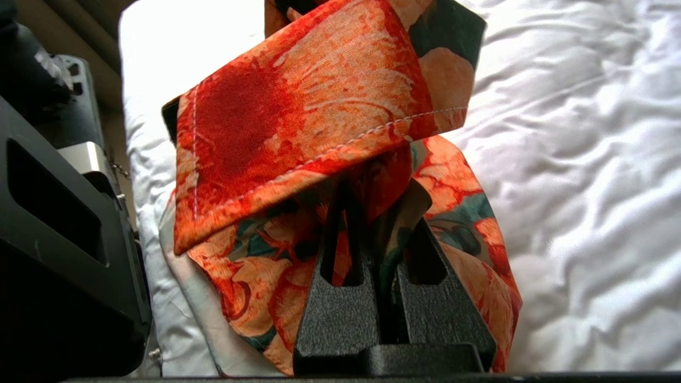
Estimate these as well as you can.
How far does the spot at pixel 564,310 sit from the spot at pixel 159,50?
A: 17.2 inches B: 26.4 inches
B: 26.4 inches

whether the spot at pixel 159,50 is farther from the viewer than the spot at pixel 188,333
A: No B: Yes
B: Yes

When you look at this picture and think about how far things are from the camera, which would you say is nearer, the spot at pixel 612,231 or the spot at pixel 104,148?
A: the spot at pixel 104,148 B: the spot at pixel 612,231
B: the spot at pixel 612,231

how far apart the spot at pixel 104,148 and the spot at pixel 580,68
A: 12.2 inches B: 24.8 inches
B: 24.8 inches

